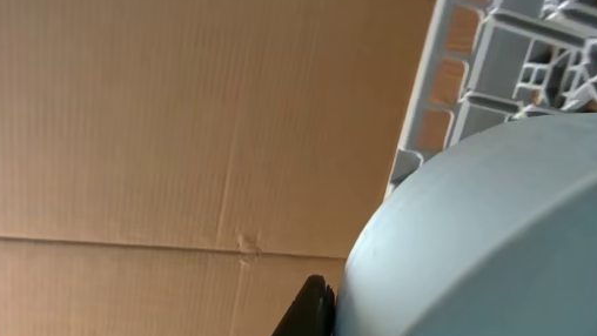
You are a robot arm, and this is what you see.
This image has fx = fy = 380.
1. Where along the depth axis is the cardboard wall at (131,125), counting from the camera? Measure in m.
0.46
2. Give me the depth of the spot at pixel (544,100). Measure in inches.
11
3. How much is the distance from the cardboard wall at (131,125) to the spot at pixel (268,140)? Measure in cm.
16
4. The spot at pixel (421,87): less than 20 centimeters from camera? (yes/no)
No
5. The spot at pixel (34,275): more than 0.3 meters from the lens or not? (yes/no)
Yes
